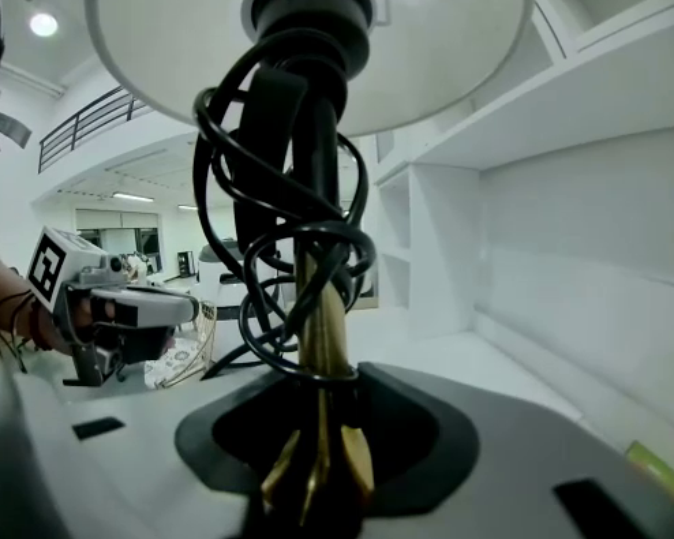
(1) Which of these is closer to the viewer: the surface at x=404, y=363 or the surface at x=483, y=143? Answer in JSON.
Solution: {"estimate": "surface at x=483, y=143"}
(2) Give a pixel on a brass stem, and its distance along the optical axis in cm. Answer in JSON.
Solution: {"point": [321, 326], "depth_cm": 8.3}
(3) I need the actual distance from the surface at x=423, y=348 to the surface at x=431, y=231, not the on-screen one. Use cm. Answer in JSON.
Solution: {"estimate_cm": 31.5}
